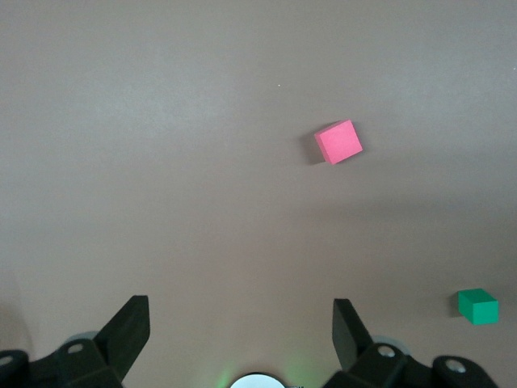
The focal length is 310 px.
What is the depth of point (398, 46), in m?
0.57
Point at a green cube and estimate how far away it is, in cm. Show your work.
Position in the image: (478, 306)
Opposite edges: (478, 288), (478, 324)
Span in the image = 324 − 288 = 36 px
Physical span ≈ 7.3 cm
Distance = focal length × physical span / span in the image = 310 × 7.3 / 36 = 62.9 cm
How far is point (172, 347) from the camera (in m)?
0.71
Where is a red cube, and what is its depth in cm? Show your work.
Position in the image: (338, 141)
Opposite edges: (329, 125), (344, 160)
Span in the image = √((344 − 329)² + (160 − 125)²) = 38 px
Physical span ≈ 6.7 cm
Distance = focal length × physical span / span in the image = 310 × 6.7 / 38 = 54.7 cm
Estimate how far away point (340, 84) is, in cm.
58.4
